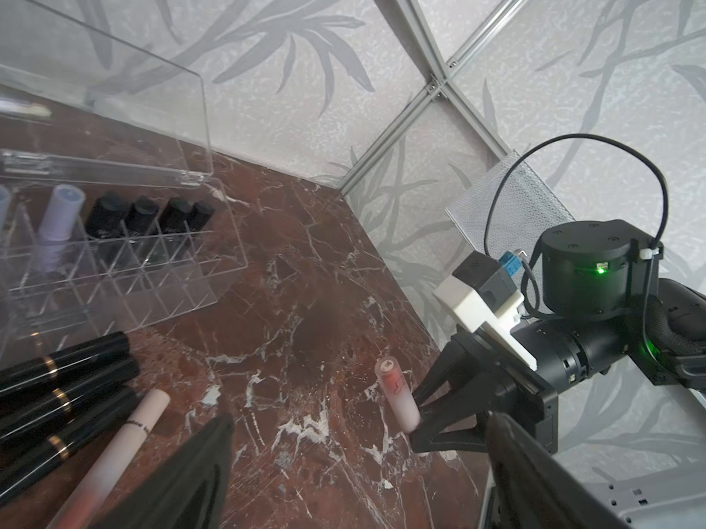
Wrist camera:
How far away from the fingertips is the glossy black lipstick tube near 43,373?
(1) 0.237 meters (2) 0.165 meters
1

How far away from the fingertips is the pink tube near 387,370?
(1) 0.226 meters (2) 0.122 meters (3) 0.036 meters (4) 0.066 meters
2

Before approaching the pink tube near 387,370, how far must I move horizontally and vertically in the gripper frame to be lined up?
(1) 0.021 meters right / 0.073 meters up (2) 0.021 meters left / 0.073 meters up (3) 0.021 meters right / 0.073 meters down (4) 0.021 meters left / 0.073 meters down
3

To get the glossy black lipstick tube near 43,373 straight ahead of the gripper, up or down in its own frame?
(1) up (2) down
2

